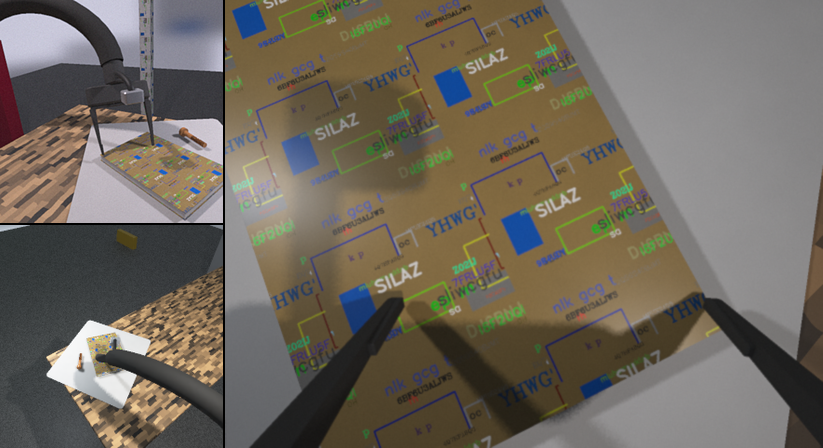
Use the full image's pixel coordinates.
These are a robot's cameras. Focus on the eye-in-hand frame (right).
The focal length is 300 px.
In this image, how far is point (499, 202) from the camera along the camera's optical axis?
0.118 metres

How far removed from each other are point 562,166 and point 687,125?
6.5cm

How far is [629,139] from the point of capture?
0.136m

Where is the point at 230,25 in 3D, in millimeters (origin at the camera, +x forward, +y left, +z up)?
(131, 127, 86)

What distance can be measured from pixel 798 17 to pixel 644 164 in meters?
0.106

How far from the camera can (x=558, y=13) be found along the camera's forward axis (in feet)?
0.479

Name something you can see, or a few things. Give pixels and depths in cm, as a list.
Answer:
- book (446, 213): 11.8 cm

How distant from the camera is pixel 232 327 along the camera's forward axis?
126 millimetres

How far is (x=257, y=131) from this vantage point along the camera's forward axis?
0.405 feet

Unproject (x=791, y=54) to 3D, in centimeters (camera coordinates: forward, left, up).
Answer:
(14.1, -12.6, 8.0)

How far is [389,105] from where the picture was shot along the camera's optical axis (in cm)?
12.5

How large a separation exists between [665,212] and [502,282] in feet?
0.252

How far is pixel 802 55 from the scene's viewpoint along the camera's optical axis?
141 millimetres

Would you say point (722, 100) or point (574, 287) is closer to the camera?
point (574, 287)

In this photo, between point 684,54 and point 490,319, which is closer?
point 490,319

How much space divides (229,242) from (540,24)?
16.5 cm

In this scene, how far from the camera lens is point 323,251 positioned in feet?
0.381
